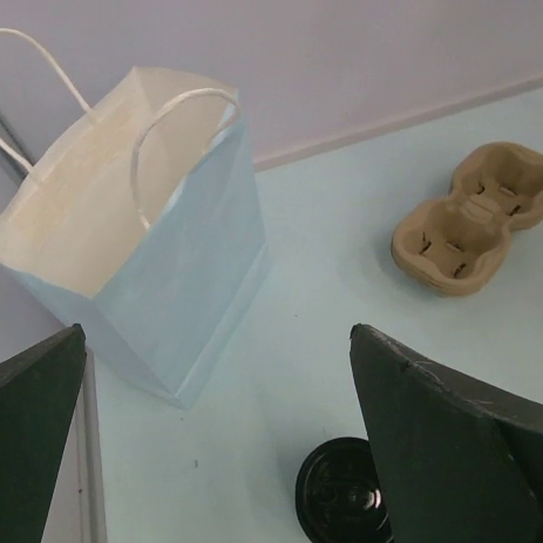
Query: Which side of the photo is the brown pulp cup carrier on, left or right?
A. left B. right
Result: B.
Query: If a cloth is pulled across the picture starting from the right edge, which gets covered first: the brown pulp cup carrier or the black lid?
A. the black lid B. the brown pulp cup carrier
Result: B.
